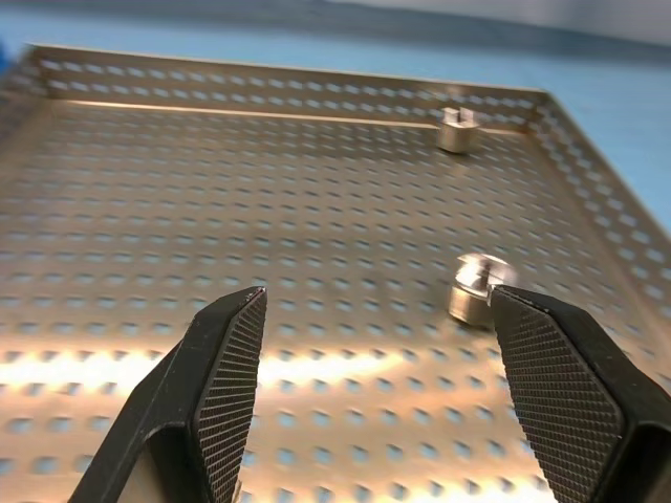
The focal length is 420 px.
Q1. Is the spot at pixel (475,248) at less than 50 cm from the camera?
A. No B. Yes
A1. B

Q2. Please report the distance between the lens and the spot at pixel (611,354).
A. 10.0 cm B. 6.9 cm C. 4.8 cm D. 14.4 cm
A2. B

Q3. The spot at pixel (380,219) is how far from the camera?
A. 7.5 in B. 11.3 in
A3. B

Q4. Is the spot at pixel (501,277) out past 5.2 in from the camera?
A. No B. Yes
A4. B

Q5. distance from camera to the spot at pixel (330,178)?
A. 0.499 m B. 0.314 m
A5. B

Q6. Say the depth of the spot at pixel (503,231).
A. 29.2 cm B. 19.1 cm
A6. A

